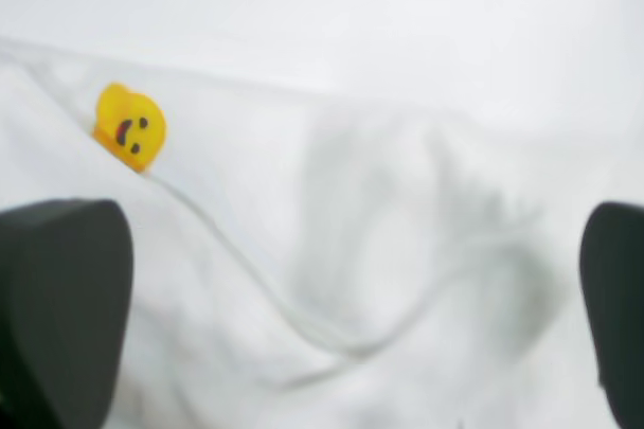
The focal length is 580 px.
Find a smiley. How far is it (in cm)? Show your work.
Position in the image: (129, 119)
Edges: (109, 152), (148, 98)
Size in the image = sqrt((148 - 109)^2 + (152 - 98)^2) = 67 px
Physical size: about 2.7 cm
Distance from the camera = focal length * physical size / size in the image = 580 * 2.7 / 67 = 23.4 cm
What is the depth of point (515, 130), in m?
0.192
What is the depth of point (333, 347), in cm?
20.7
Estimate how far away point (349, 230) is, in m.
0.206
